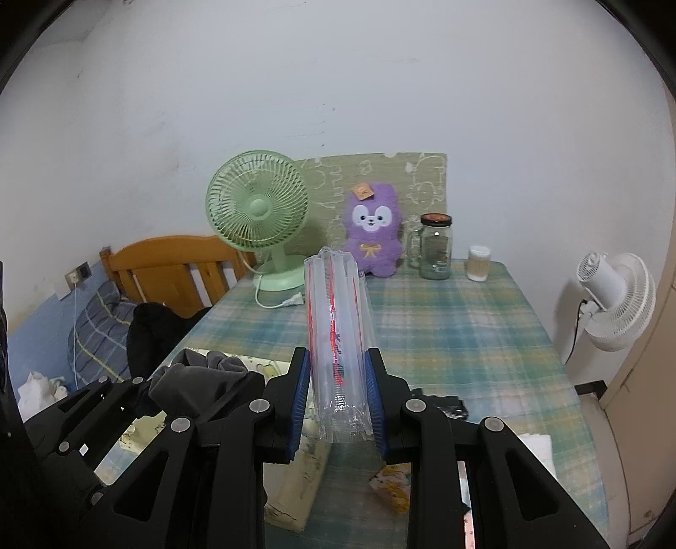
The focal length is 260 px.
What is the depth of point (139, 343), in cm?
67.7
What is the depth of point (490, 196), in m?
0.539
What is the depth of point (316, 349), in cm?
11.9
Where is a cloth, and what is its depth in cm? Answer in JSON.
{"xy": [184, 390], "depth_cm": 9.8}
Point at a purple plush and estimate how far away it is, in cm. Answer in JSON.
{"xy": [372, 221], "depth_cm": 56.5}
